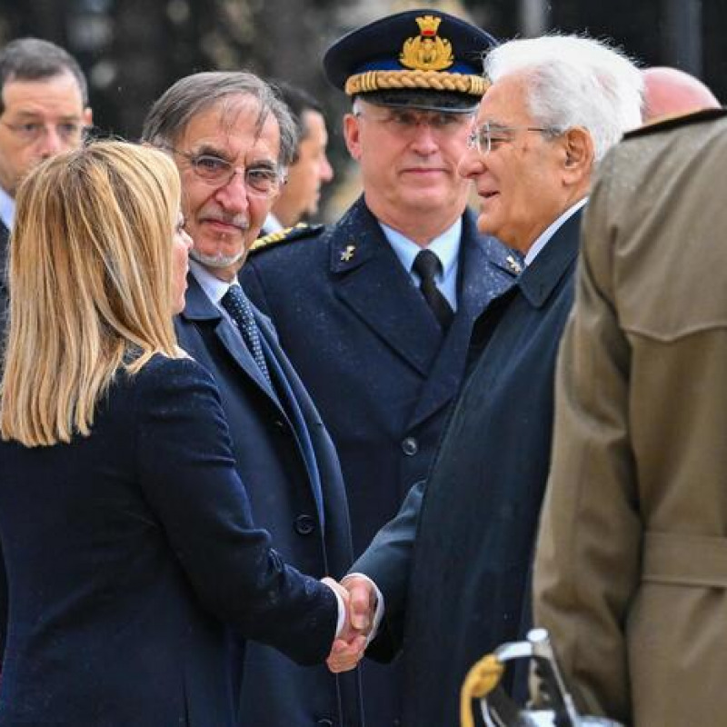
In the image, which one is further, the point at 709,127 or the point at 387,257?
the point at 387,257

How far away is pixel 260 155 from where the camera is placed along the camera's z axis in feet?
31.6

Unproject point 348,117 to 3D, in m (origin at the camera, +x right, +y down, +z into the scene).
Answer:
(-0.04, -0.72, 11.34)

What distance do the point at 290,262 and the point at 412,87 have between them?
1.92ft

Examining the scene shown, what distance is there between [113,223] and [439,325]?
3.19m

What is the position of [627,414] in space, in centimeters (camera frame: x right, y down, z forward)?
(40, 8, 593)

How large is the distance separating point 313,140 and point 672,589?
9.90 meters

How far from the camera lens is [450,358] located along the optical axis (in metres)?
10.3

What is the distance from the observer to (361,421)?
33.1 feet

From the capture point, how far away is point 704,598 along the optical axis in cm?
576

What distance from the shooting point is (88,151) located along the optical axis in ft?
25.0

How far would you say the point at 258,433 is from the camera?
866 cm

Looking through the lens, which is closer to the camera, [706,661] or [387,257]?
[706,661]

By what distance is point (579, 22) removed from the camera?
2603cm

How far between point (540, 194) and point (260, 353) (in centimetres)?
136

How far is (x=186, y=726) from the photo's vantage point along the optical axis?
7.30 metres

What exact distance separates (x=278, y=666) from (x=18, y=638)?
5.13 feet

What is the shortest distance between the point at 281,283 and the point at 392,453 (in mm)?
783

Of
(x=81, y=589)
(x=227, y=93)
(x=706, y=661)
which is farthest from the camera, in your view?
(x=227, y=93)

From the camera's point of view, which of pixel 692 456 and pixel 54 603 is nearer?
pixel 692 456

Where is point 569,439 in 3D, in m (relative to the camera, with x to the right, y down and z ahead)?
(0.32, 0.12, 5.97)

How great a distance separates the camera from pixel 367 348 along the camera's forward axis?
409 inches

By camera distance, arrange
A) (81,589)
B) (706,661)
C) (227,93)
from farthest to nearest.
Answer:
(227,93), (81,589), (706,661)
